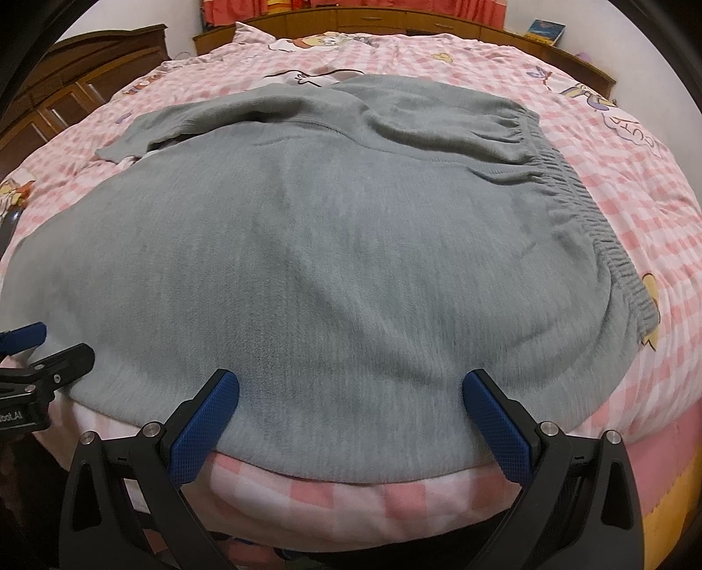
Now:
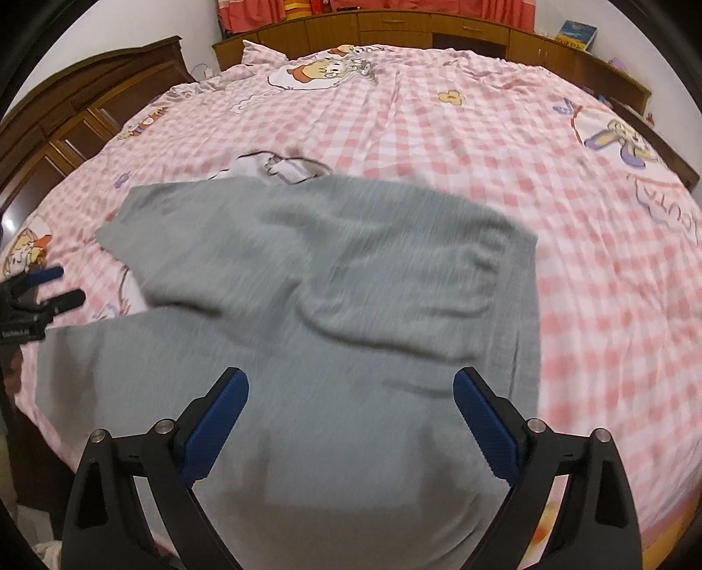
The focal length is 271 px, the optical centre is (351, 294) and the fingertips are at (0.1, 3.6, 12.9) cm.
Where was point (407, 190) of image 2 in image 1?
[434, 83]
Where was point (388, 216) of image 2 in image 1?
[423, 93]
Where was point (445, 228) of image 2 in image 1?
[469, 106]
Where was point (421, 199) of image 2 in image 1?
[446, 89]
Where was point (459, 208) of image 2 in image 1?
[477, 95]
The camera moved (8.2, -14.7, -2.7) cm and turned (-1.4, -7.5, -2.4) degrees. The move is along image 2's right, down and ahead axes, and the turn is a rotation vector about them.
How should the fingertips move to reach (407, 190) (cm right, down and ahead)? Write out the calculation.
Match in image 1: (434, 83)
Lens distortion: too large to triangulate
Depth by eye ~ 23.8 cm
Right of the camera ~ 5.3 cm
Down from the camera ~ -9.8 cm
Offset = (right, down, depth) - fingertips = (5.3, -9.8, 23.8) - (0.1, 3.6, 12.9) = (5.2, -13.4, 10.9) cm
Would the fingertips close on that exact spot? no
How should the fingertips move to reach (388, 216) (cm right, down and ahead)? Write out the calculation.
Match in image 1: (423, 93)
Lens distortion: too large to triangulate
Depth by eye ~ 23.4 cm
Right of the camera ~ 3.4 cm
Down from the camera ~ -7.0 cm
Offset = (right, down, depth) - fingertips = (3.4, -7.0, 23.4) - (0.1, 3.6, 12.9) = (3.3, -10.6, 10.5) cm
Would the fingertips close on that exact spot? no
